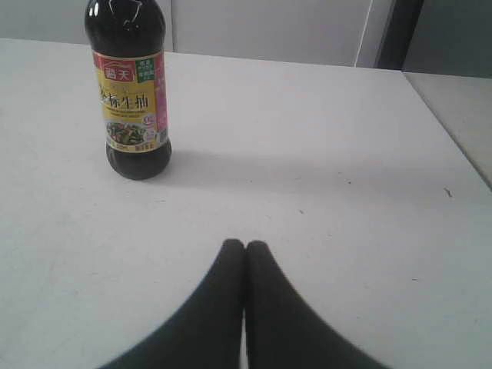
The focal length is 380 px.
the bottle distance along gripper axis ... 23.4 centimeters
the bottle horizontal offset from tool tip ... left by 9.8 centimeters
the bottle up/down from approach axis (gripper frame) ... up by 1.7 centimeters
